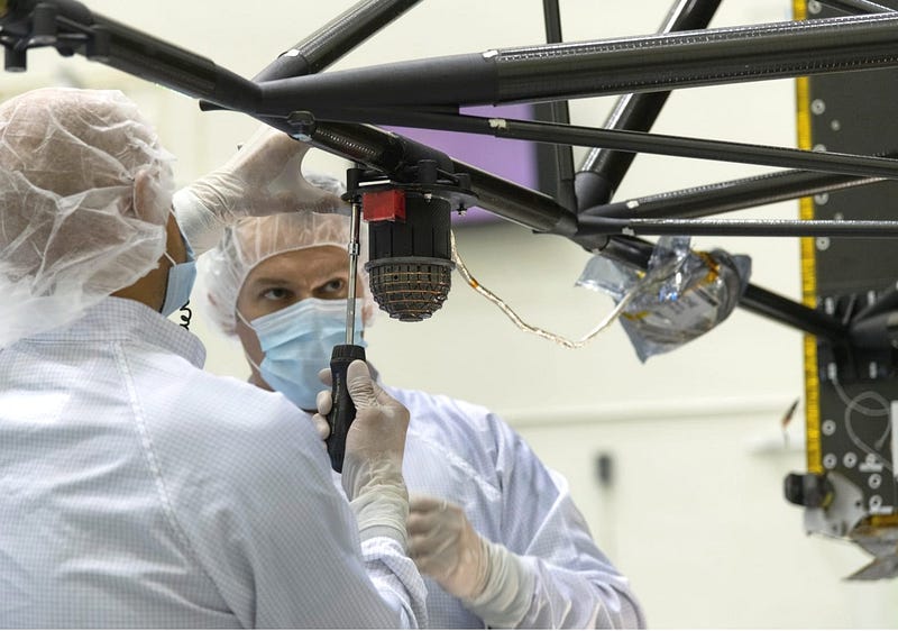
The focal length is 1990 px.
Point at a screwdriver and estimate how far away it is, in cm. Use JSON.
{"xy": [346, 357], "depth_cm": 178.1}
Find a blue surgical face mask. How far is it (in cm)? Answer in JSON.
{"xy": [301, 345], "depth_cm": 235.2}
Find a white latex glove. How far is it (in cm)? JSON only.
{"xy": [372, 454], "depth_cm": 185.7}
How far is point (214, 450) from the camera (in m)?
1.714
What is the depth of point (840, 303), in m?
2.446
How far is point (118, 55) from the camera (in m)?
1.414
